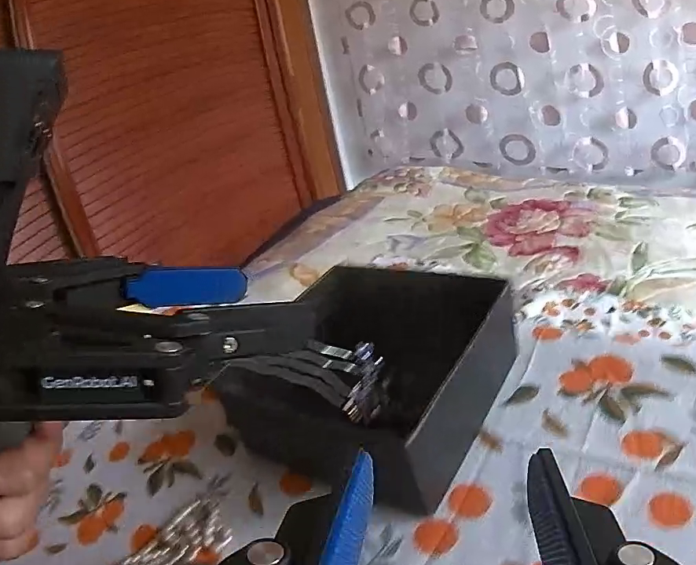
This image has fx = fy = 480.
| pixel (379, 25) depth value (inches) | 79.4 |
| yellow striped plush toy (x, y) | not in frame |
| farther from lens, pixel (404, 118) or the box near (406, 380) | pixel (404, 118) |
